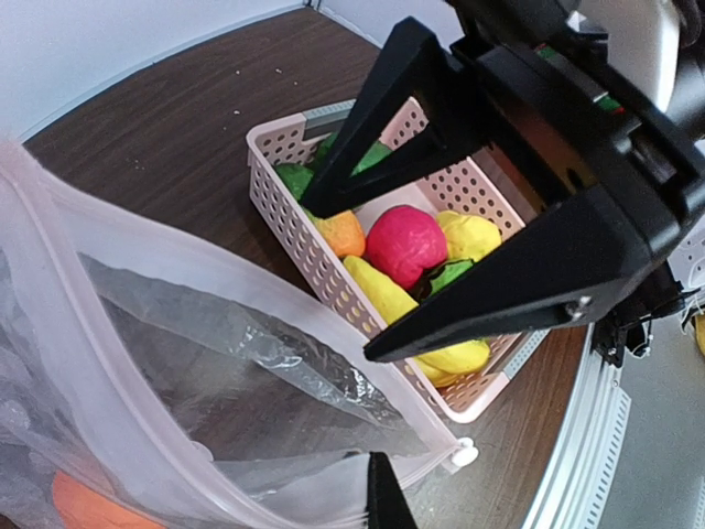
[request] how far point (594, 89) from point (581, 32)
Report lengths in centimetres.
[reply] Around 2.4 centimeters.
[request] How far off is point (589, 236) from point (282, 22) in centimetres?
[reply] They're about 65.1 centimeters apart.
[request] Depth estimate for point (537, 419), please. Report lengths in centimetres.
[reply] 36.4 centimeters.
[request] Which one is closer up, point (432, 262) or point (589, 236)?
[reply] Point (589, 236), by the look of it.
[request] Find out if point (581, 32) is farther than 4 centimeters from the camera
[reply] Yes
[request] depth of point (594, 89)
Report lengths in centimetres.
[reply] Approximately 7.1 centimeters.
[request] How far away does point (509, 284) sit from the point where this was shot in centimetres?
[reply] 7.8 centimeters, roughly.
